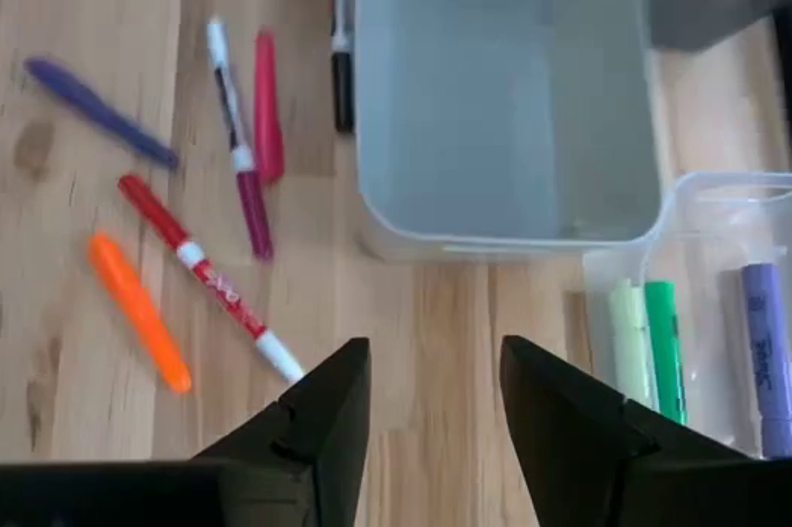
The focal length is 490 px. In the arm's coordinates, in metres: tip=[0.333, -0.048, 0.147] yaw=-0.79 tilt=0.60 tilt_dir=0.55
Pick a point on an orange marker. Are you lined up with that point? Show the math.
Orange marker: at (115, 271)
Spot straight below the gripper: (369, 373)
Offset right in the image ≈ -0.125 m
Offset up in the image ≈ 0.045 m
Image right, in the arm's axes = (cos(yaw), sin(yaw)) = (cos(-0.79), sin(-0.79)) = (0.704, -0.710)
Image up, in the arm's axes = (-sin(yaw), cos(yaw)) = (0.710, 0.704)
Move = offset right × image right + offset up × image up = -0.125 × (0.704, -0.710) + 0.045 × (0.710, 0.704) = (-0.056, 0.120) m
Target = tip + move = (0.333, -0.048) + (-0.056, 0.120) = (0.277, 0.072) m
Distance to move = √((-0.056)² + 0.120²) = 0.132 m
Lined up (within 0.02 m)? 0.132 ≥ 0.02, so no
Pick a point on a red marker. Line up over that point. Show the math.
Red marker: at (138, 194)
Spot straight below the gripper: (369, 373)
Offset right in the image ≈ -0.120 m
Offset up in the image ≈ 0.085 m
Image right, in the arm's axes = (cos(yaw), sin(yaw)) = (cos(-0.79), sin(-0.79)) = (0.704, -0.710)
Image up, in the arm's axes = (-sin(yaw), cos(yaw)) = (0.710, 0.704)
Move = offset right × image right + offset up × image up = -0.120 × (0.704, -0.710) + 0.085 × (0.710, 0.704) = (-0.024, 0.145) m
Target = tip + move = (0.333, -0.048) + (-0.024, 0.145) = (0.309, 0.097) m
Distance to move = √((-0.024)² + 0.145²) = 0.147 m
Lined up already (within 0.02 m)? 0.147 ≥ 0.02, so no
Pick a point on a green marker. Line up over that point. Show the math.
Green marker: at (659, 289)
Spot straight below the gripper: (369, 373)
Offset right in the image ≈ 0.164 m
Offset up in the image ≈ 0.047 m
Image right, in the arm's axes = (cos(yaw), sin(yaw)) = (cos(-0.79), sin(-0.79)) = (0.704, -0.710)
Image up, in the arm's axes = (-sin(yaw), cos(yaw)) = (0.710, 0.704)
Move = offset right × image right + offset up × image up = 0.164 × (0.704, -0.710) + 0.047 × (0.710, 0.704) = (0.149, -0.083) m
Target = tip + move = (0.333, -0.048) + (0.149, -0.083) = (0.482, -0.131) m
Distance to move = √(0.149² + (-0.083)²) = 0.171 m
Lined up already (within 0.02 m)? 0.171 ≥ 0.02, so no
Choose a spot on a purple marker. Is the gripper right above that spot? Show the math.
Purple marker: at (759, 274)
Spot straight below the gripper: (369, 373)
Offset right in the image ≈ 0.237 m
Offset up in the image ≈ 0.060 m
Image right, in the arm's axes = (cos(yaw), sin(yaw)) = (cos(-0.79), sin(-0.79)) = (0.704, -0.710)
Image up, in the arm's axes = (-sin(yaw), cos(yaw)) = (0.710, 0.704)
Move = offset right × image right + offset up × image up = 0.237 × (0.704, -0.710) + 0.060 × (0.710, 0.704) = (0.209, -0.126) m
Target = tip + move = (0.333, -0.048) + (0.209, -0.126) = (0.542, -0.174) m
Distance to move = √(0.209² + (-0.126)²) = 0.244 m
Lined up (within 0.02 m)? 0.244 ≥ 0.02, so no
